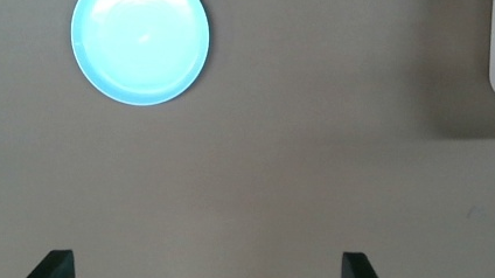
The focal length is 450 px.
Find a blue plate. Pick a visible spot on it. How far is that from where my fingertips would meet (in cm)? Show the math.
Where the fingertips would meet: pixel (207, 277), depth ≈ 16.4 cm
Blue plate: pixel (140, 25), depth ≈ 60.5 cm
Forward = object depth - fingertip depth = 60.5 - 16.4 = 44.1 cm
Right of the fingertips ≈ -11.7 cm
Down from the fingertips ≈ -17.1 cm
Distance = sqrt(forward^2 + right^2 + down^2) = sqrt(44.1^2 + (-11.7)^2 + (-17.1)^2) = 48.7 cm
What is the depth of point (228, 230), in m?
0.660
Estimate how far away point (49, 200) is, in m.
0.664
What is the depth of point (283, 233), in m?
0.657
